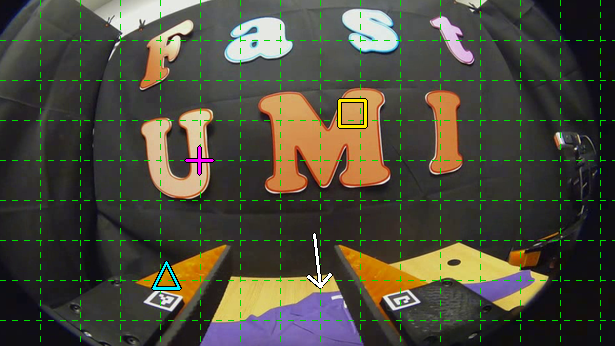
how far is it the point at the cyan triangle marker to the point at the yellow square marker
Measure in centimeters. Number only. 63.0
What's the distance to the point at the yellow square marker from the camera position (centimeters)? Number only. 61.2
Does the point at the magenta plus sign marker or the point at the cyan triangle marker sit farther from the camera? point at the magenta plus sign marker
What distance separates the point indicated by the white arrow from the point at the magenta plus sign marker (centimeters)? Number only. 66.5
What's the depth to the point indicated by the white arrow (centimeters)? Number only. 66.5
